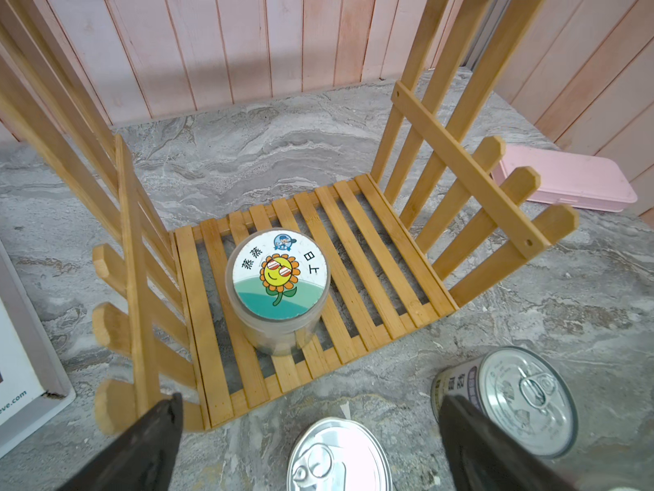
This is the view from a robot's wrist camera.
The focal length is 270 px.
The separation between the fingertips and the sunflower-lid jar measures 125 mm.
